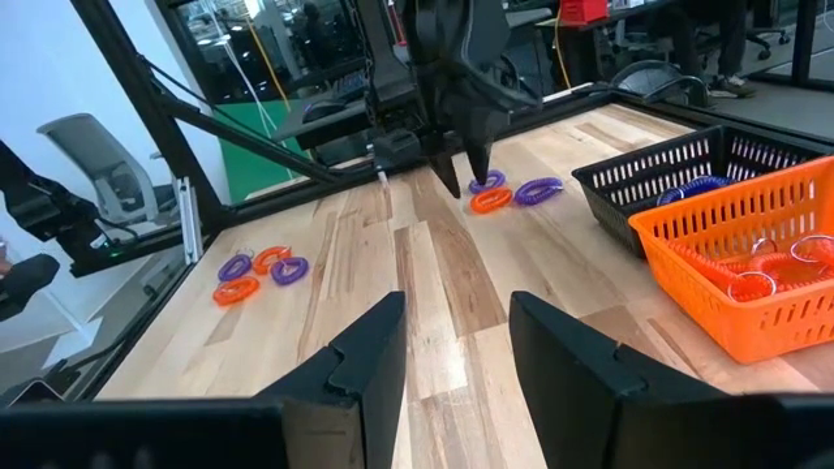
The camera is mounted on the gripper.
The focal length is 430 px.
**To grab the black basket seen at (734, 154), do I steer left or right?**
Right.

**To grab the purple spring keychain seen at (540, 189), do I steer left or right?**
Right.

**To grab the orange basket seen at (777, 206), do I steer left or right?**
Right.

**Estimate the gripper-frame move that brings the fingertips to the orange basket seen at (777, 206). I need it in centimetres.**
Right by 24.6 centimeters, down by 3.1 centimeters and forward by 19.9 centimeters.

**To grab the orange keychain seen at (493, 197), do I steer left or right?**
Right.

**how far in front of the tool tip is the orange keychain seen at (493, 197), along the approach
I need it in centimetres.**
About 41.9 centimeters.

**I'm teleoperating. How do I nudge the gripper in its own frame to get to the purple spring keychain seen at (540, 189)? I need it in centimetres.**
Right by 12.8 centimeters, down by 7.0 centimeters and forward by 40.2 centimeters.

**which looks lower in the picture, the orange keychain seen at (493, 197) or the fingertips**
The fingertips.

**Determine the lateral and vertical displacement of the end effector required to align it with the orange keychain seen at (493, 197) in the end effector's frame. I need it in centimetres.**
Right by 7.5 centimeters and down by 8.5 centimeters.

